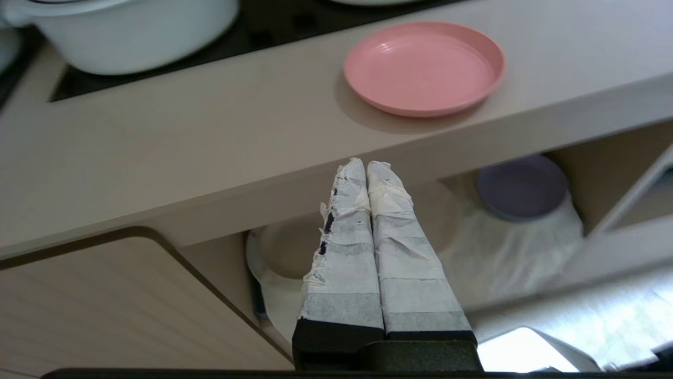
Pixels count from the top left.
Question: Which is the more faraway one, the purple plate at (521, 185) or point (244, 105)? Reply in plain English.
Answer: The farther one is the purple plate at (521, 185).

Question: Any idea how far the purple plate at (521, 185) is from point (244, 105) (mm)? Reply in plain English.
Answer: Around 666mm, point to point.

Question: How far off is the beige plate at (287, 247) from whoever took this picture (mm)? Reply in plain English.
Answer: The camera is 801mm from the beige plate at (287, 247).

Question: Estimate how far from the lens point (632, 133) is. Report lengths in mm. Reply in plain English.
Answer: Around 610mm.

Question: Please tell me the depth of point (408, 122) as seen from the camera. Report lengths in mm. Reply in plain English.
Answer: Depth: 404mm.

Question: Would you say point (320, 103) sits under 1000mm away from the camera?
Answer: Yes

